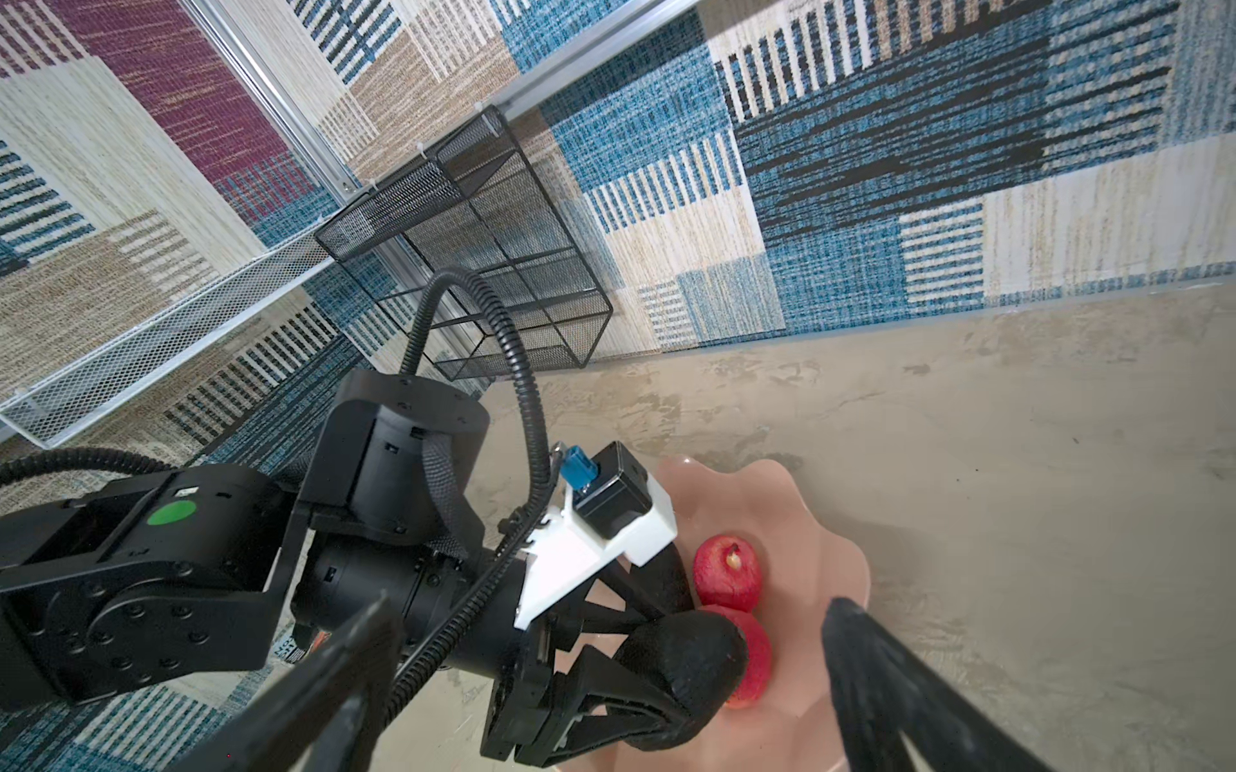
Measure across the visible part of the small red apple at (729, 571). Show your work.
Physical span ≈ 5.1 cm
Edges: (692, 565), (762, 577)
Span in the image = √((762 - 692)² + (577 - 565)²) = 71 px
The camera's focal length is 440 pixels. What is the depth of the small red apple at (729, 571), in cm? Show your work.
Depth = focal length × physical span / span in the image = 440 × 5.1 / 71 = 31.6 cm
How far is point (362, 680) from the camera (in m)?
0.08
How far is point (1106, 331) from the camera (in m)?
0.38
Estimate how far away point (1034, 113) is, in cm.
37.6
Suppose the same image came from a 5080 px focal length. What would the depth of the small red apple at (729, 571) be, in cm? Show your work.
Depth = focal length × physical span / span in the image = 5080 × 5.1 / 71 = 364.9 cm
